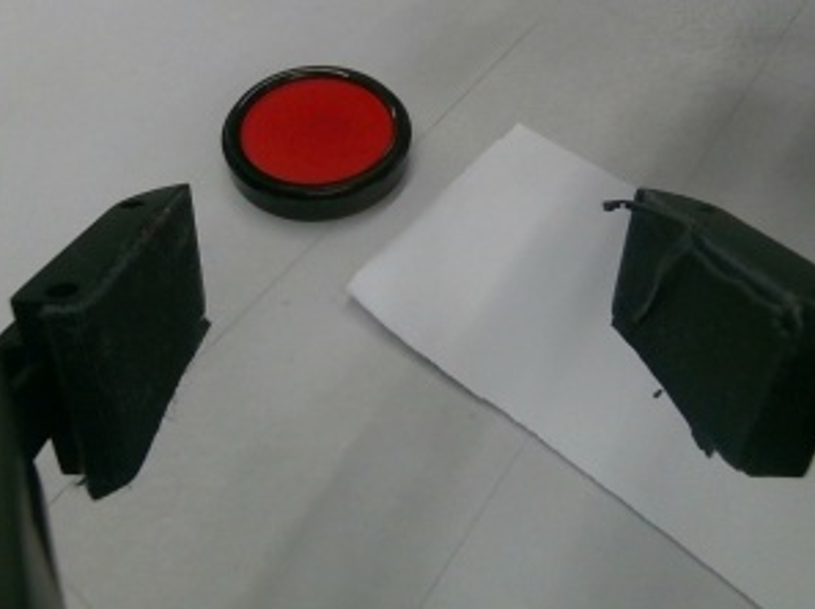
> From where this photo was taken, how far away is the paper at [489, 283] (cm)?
19.5 centimetres
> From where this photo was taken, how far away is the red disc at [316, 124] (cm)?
21.9 centimetres
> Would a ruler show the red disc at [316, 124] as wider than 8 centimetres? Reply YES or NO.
NO
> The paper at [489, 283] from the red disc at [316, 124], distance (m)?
0.086 metres
